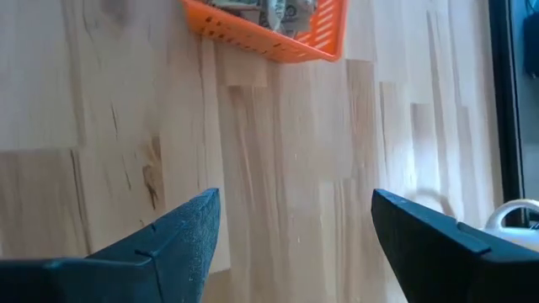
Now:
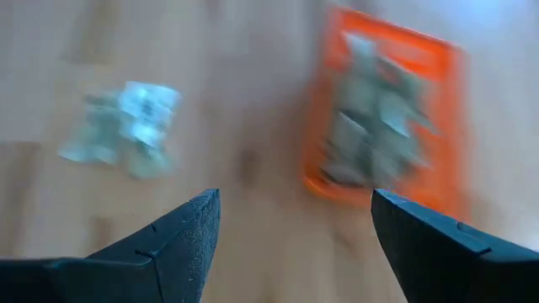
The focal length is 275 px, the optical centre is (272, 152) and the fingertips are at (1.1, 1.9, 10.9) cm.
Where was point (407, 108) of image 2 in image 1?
out of view
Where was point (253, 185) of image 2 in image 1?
[126, 21]
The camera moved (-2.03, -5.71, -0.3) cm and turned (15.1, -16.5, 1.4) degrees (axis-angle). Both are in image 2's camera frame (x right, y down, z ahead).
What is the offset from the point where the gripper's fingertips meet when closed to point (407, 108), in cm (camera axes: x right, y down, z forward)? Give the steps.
Same point in image 1: out of view, so can't triangulate
Estimated depth ≈ 21.8 cm
Right of the camera = (x - centre x) * depth / focal length = (407 - 272) * 21.8 / 275 = 10.7 cm
Down from the camera = (y - centre y) * depth / focal length = (108 - 152) * 21.8 / 275 = -3.5 cm
From the fingertips = (right, down, depth) - fingertips = (10.7, -3.5, 21.8) - (1.1, 1.9, 10.9) = (9.6, -5.4, 10.9) cm
Between the fingers? no
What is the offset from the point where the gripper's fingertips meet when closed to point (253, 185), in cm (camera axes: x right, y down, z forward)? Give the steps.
Same point in image 1: (126, 21)
Lens distortion: small
Without the rotation = (126, 21) rotated by (-15.1, 16.5, -1.4) degrees = (222, 112)
Disparity in y = 112 - 185 = -73 px
Pixels from centre = 112 - 152 = -40 px
Depth = (focal length * move down - pixels from centre * move ahead) / disparity = (275 * (-5.71) - (-40) * (-0.3)) / (-73) = (-1570.25 - 12) / (-73) = -1582.25 / (-73) = 21.7 cm
Right of the camera = (x - centre x) * depth / focal length = (253 - 272) * 21.7 / 275 = -1.5 cm
Down from the camera = (y - centre y) * depth / focal length = (185 - 152) * 21.7 / 275 = 2.6 cm
From the fingertips = (right, down, depth) - fingertips = (-1.5, 2.6, 21.7) - (1.1, 1.9, 10.9) = (-2.6, 0.7, 10.8) cm
Between the fingers? no
